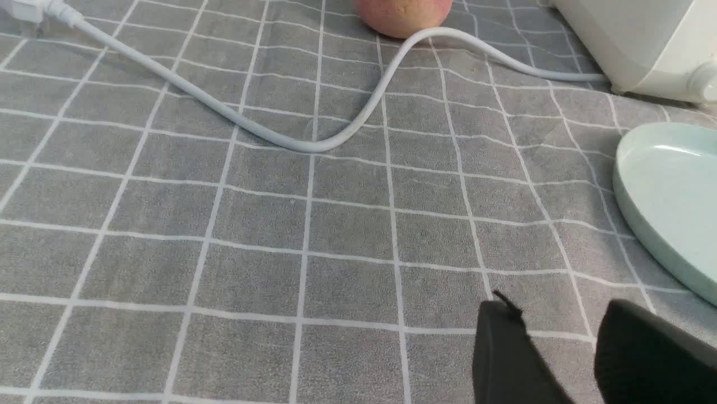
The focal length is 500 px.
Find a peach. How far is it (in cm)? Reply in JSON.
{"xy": [396, 17], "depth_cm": 39.4}
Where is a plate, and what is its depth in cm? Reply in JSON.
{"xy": [665, 157], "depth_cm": 36.5}
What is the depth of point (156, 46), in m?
0.344
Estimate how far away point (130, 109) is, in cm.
29.5
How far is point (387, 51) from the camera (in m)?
0.402
